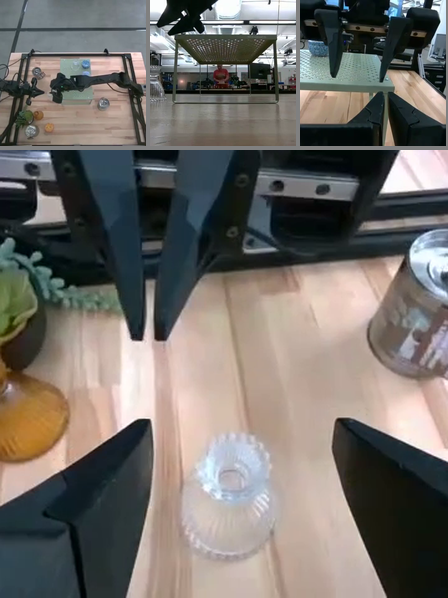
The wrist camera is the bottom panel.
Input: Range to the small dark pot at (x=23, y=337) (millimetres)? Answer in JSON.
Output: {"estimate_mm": 301}
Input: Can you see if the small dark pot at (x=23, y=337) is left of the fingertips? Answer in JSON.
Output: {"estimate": true}
